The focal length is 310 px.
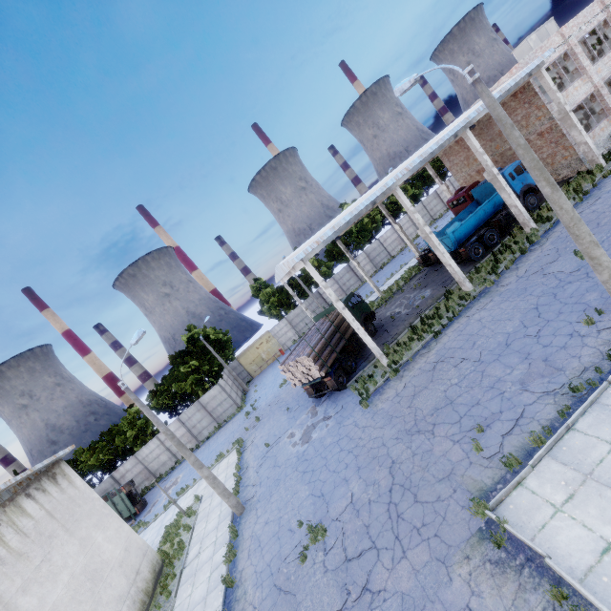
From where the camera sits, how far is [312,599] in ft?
29.2

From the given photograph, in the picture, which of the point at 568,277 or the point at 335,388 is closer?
the point at 568,277

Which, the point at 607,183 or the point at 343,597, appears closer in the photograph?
the point at 343,597

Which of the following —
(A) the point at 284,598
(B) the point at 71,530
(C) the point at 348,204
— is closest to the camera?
(A) the point at 284,598

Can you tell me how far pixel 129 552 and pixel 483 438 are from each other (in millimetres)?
17586

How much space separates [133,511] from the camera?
26.1 m

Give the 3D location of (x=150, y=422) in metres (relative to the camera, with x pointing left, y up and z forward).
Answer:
(17.00, -12.81, 33.47)

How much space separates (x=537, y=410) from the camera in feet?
29.6

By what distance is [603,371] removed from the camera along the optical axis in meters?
8.52

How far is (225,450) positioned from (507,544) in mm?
22662

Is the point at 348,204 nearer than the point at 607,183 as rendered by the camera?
No

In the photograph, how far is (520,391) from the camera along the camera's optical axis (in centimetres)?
998

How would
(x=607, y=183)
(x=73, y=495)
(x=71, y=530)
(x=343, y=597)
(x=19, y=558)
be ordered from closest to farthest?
(x=343, y=597) < (x=19, y=558) < (x=71, y=530) < (x=73, y=495) < (x=607, y=183)

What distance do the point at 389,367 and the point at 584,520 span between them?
37.4ft

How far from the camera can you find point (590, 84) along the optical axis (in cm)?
2194

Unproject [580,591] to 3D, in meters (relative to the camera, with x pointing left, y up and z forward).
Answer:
(-4.87, -5.05, 5.40)

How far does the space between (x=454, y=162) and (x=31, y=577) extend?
39813 millimetres

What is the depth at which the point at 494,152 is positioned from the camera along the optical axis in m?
26.5

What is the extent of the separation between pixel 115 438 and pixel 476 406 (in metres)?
40.1

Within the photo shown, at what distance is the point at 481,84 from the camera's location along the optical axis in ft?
27.3

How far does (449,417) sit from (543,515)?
14.5 feet

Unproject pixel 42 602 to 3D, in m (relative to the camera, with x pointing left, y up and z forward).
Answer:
(9.50, -10.74, 11.03)

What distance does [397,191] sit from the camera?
1789 centimetres
